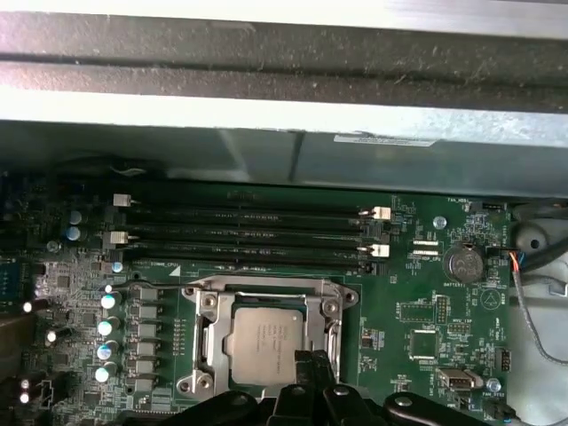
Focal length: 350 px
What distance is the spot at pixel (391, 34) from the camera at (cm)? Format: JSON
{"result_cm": 5.9}
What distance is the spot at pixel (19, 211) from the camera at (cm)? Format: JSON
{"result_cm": 20.6}
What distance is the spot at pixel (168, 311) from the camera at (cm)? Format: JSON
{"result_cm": 20.5}
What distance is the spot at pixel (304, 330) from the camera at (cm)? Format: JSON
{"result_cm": 19.9}
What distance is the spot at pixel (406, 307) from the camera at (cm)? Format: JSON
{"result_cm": 20.8}
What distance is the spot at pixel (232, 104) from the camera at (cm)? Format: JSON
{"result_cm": 6.0}
